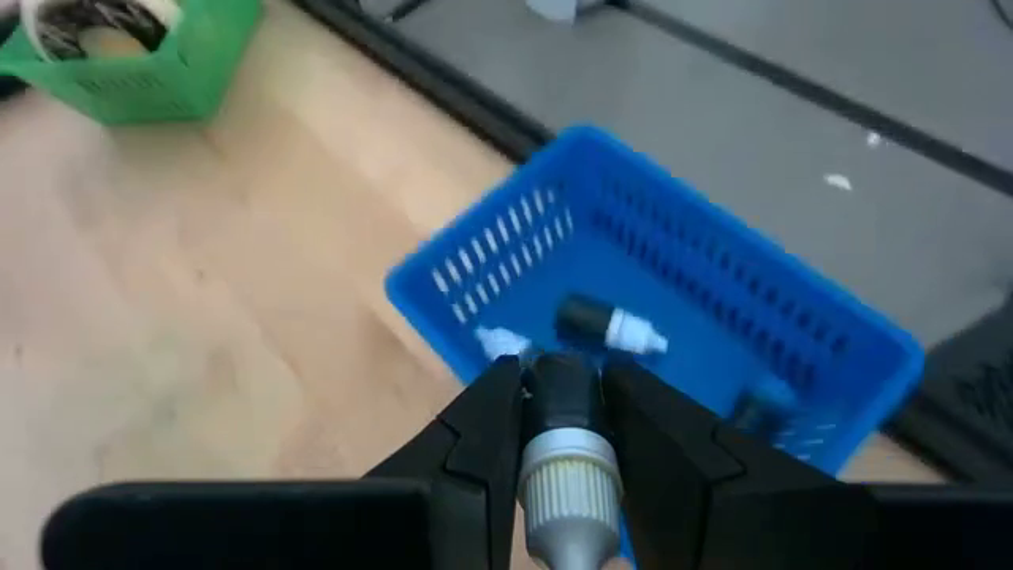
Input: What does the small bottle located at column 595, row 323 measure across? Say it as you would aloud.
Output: Seventeen millimetres.
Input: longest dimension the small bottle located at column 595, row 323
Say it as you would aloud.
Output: Forty-four millimetres.
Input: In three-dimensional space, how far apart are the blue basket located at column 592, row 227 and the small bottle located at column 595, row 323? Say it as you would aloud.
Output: Fifty-seven millimetres.
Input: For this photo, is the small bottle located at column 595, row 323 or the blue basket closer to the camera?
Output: The small bottle.
